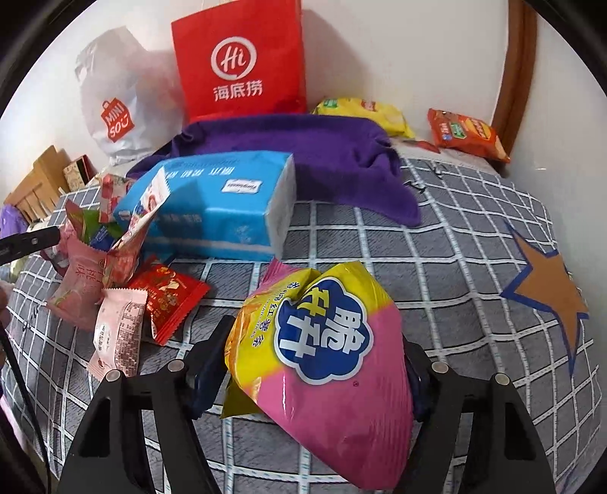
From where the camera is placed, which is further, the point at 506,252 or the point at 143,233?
the point at 506,252

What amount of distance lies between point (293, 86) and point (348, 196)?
0.249 metres

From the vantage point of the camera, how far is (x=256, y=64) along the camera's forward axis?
27.9cm

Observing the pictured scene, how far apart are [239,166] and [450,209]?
21.8 centimetres

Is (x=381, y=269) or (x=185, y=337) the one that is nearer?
(x=185, y=337)

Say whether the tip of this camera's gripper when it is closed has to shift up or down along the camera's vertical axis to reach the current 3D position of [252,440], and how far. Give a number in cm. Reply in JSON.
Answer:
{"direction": "down", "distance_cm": 6.2}

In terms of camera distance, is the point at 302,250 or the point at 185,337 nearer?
the point at 185,337

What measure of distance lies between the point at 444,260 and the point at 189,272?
214 millimetres

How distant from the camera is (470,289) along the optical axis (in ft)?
0.504

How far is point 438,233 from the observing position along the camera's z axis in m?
0.193

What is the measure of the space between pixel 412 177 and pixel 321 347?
258 mm

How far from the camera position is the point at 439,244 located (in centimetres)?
18.6

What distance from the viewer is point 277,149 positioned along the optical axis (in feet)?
1.026

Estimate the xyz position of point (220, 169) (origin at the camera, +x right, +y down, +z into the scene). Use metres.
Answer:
(-0.069, -0.071, 0.167)

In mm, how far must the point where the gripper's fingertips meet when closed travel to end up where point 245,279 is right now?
68

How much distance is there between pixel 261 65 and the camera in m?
0.280

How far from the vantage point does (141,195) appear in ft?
0.524

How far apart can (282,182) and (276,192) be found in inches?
0.65

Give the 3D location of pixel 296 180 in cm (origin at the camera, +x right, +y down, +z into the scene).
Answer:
(-1.1, -7.6, 21.7)

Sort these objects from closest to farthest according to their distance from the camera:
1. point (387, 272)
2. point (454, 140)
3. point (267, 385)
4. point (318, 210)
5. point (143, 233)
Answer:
point (267, 385) → point (143, 233) → point (387, 272) → point (318, 210) → point (454, 140)

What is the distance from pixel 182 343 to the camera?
13.6 centimetres

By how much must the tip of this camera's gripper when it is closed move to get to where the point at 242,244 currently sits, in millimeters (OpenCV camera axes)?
(-48, -47, 35)

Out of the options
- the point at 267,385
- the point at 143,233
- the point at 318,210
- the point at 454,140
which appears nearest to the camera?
the point at 267,385

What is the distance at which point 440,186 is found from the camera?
0.249m

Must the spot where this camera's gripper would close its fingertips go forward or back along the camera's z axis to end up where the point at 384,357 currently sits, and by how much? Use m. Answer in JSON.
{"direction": "back", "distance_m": 0.055}

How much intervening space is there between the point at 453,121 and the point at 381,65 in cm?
18.5

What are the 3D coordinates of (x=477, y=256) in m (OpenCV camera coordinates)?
(0.159, -0.003, 0.178)
